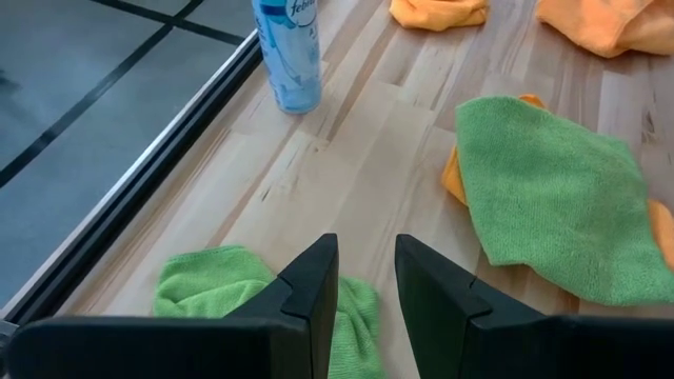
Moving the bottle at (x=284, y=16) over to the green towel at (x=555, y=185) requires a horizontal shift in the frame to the right.
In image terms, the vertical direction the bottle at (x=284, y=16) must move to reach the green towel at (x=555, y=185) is down.
